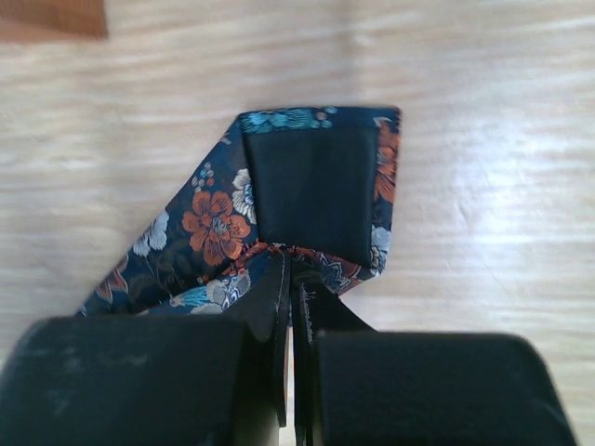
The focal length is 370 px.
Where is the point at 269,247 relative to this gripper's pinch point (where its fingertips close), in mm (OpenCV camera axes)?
(-10, -8, 2)

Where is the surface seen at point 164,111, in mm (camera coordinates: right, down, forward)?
(-54, -45, 145)

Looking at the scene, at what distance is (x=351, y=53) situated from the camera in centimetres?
12.4

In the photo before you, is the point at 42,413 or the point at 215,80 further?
the point at 215,80

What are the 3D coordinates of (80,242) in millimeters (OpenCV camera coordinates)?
(-105, 9, 174)

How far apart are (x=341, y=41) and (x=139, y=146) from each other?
0.091 m

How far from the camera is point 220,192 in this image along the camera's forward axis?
0.148 meters

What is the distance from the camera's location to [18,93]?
0.155 meters

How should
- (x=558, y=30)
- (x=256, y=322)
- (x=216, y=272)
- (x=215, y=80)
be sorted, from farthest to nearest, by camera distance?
(x=216, y=272)
(x=215, y=80)
(x=558, y=30)
(x=256, y=322)

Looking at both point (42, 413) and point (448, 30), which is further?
point (448, 30)

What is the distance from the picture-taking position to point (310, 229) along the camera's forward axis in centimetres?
14.4

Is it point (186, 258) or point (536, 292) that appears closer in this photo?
point (536, 292)

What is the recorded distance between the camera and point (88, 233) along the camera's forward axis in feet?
0.563

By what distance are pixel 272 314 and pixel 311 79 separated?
0.281 feet

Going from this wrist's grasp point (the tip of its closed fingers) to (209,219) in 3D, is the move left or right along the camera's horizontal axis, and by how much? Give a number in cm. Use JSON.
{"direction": "left", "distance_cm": 3.4}

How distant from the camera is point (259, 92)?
135 millimetres

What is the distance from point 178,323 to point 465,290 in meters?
0.134

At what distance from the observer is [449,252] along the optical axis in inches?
5.50

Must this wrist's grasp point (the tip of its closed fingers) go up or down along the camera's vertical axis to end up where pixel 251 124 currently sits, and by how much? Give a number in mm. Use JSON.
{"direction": "up", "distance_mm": 55}

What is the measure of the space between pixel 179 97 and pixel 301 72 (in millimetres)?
49

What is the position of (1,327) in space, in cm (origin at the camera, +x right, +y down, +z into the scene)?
(-16.9, 6.0, 20.5)

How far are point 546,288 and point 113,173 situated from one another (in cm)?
18.2

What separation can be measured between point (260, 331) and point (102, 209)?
0.412 ft

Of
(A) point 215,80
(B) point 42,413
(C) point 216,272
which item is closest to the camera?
(B) point 42,413

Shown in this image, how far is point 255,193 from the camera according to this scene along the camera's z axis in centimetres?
14.6

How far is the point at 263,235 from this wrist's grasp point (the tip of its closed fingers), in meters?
0.017

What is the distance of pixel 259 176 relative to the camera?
0.143m
